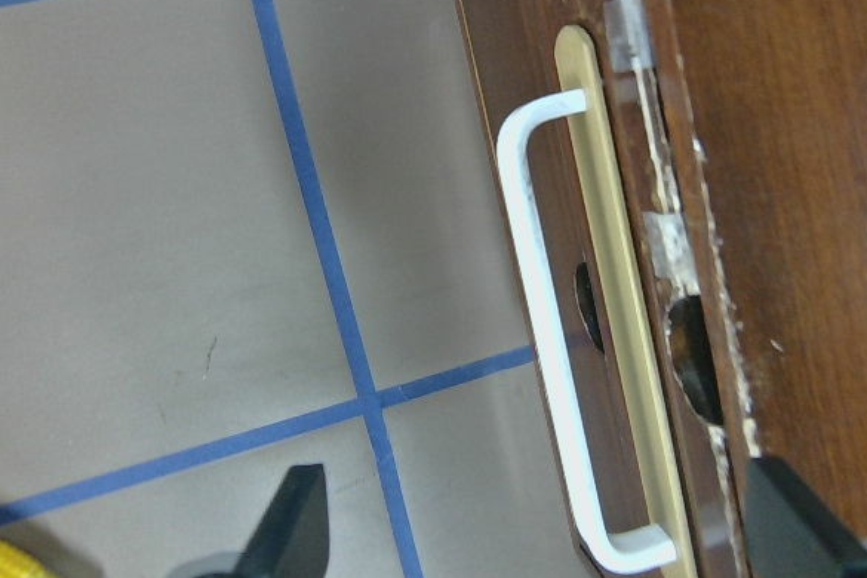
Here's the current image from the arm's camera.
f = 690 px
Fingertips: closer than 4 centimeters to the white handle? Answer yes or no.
No.
